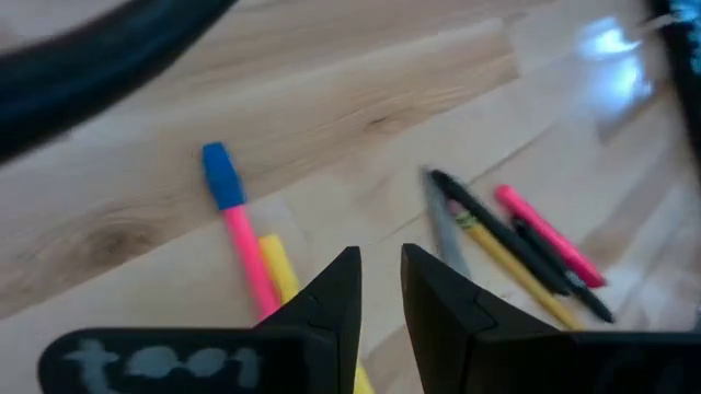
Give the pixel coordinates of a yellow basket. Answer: can't see any yellow basket
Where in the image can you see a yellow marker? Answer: (279, 266)
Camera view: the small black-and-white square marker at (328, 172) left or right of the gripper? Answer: small black-and-white square marker not found
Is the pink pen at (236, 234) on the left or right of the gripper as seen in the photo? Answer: left
